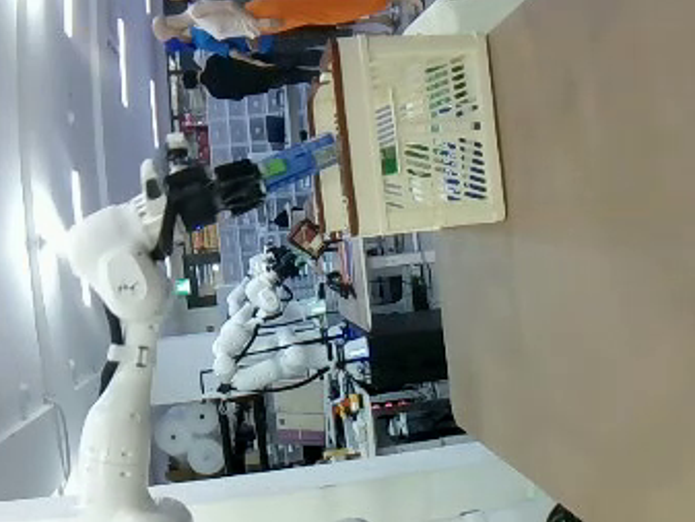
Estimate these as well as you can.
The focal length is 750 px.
Input: Estimate the true distance between the spot at pixel (458, 122) and the spot at pixel (252, 298). (Unit: centimeters)
Output: 220 centimeters
Input: i need the depth for the spot at pixel (419, 372)
(Unit: centimeters)
Output: 308 centimeters
Input: So how far away from us is the spot at pixel (458, 122) in this picture? (Unit: centimeters)
Output: 88 centimeters
